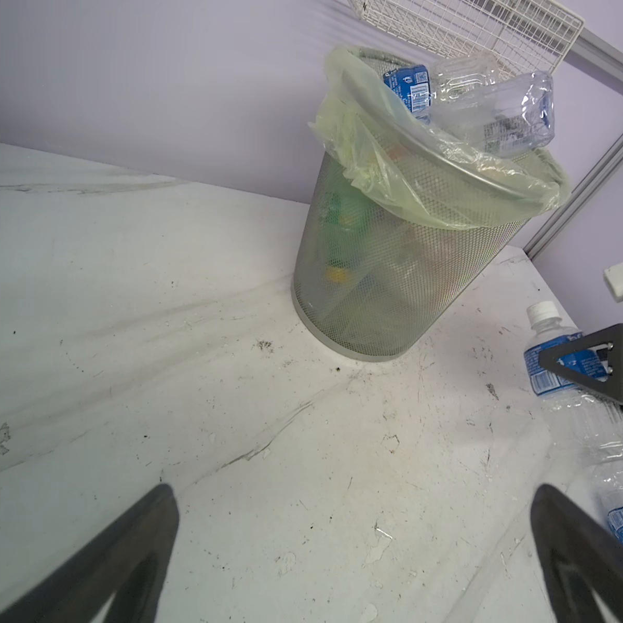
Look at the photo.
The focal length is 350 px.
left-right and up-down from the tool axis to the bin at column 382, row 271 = 31 millimeters to the right / 49 millimeters down
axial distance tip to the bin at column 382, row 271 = 291 millimeters
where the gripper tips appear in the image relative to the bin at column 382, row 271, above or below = below
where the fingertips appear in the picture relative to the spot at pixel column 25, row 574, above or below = above
